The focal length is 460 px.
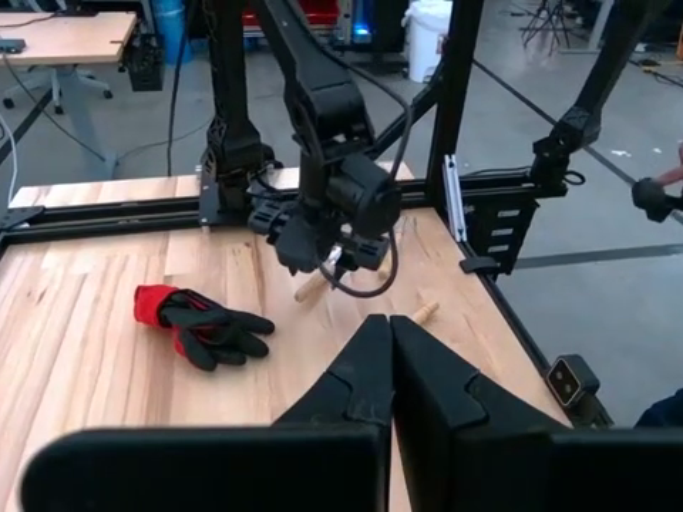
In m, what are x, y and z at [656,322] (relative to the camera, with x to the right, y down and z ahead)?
(1.283, 0.270, 1.837)

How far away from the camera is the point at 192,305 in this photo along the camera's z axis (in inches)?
22.44

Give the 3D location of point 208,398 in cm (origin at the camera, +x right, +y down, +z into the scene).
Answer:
(-15.4, 16.5, 53.1)

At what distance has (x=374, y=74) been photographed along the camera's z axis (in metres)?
4.11

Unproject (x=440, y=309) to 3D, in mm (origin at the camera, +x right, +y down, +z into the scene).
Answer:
(143, 77, 662)

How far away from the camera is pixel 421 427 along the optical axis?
0.239ft

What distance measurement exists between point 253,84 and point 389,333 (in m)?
4.08

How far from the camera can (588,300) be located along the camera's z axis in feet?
6.31

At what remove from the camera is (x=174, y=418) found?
510 millimetres

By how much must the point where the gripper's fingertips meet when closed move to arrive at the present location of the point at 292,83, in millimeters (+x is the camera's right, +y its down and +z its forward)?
(-63, -201, 374)

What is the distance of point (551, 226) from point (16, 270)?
229.6 cm

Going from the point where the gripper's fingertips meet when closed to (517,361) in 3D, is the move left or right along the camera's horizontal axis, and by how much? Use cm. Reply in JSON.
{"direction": "right", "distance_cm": 21.6}

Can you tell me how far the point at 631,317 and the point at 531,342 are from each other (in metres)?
1.54

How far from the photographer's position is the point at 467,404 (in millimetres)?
64

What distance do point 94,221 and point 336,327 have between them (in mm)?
462

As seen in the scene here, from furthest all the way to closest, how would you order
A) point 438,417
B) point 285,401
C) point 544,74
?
point 544,74 → point 285,401 → point 438,417

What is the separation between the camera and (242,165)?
2.401ft

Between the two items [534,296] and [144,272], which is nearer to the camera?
[144,272]

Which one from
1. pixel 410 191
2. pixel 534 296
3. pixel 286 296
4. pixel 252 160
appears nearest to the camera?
pixel 286 296

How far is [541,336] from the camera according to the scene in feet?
5.75

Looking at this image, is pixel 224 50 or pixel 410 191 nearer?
pixel 224 50

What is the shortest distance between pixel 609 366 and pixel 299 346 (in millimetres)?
1498

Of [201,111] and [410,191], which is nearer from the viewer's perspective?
[410,191]

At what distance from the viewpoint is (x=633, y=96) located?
4006 millimetres

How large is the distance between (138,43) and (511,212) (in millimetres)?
2038

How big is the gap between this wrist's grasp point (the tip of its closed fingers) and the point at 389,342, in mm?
22

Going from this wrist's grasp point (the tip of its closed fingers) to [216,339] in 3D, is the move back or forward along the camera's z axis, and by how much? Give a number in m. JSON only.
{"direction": "forward", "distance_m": 0.448}
